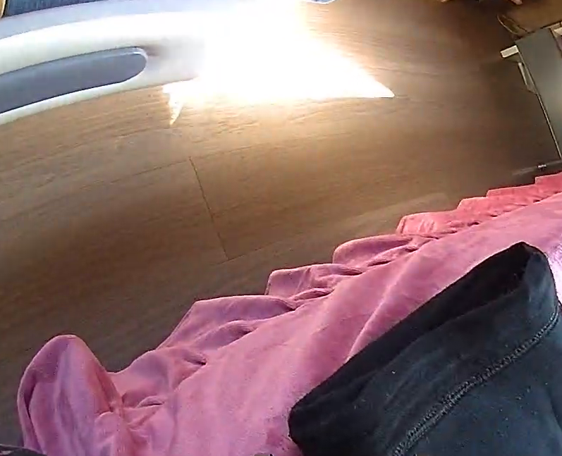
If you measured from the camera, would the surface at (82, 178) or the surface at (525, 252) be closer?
surface at (525, 252)
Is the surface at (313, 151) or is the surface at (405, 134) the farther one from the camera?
surface at (405, 134)
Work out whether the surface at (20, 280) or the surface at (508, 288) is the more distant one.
surface at (20, 280)
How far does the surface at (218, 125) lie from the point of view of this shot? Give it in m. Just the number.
0.695
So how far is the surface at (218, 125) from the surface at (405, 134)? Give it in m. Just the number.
0.467
